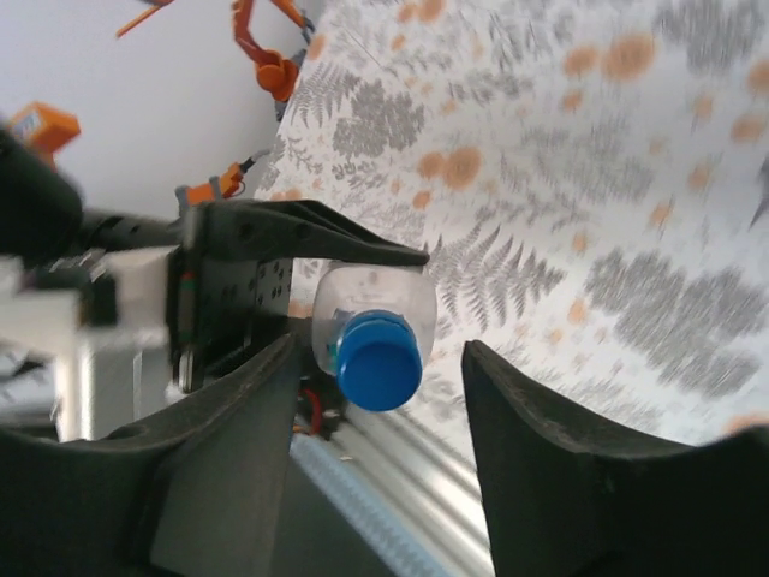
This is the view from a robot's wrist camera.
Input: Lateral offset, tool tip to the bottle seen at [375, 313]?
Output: left: 3 mm
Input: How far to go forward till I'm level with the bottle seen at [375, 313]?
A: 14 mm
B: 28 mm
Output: B
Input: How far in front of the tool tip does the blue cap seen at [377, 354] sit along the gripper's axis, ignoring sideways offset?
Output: 7 mm
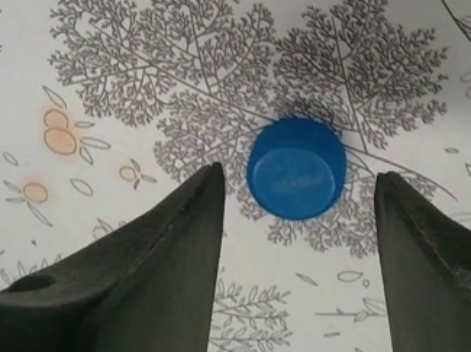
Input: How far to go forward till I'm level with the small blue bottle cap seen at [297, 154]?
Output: 16 mm
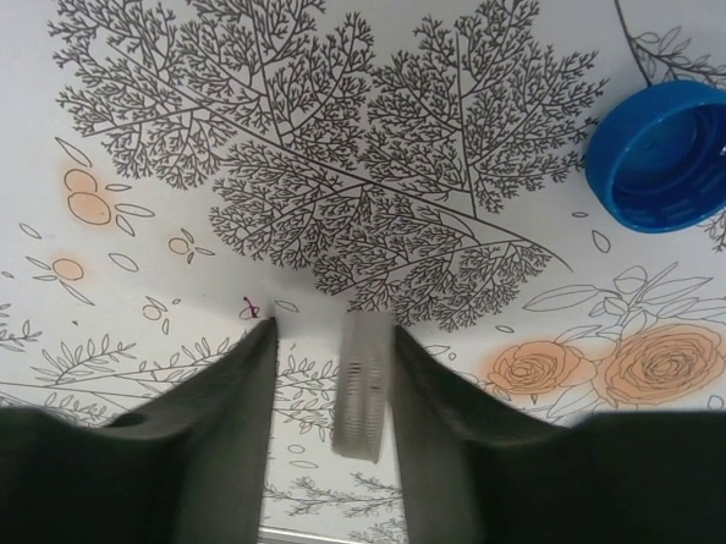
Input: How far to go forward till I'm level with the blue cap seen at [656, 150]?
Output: 9 mm
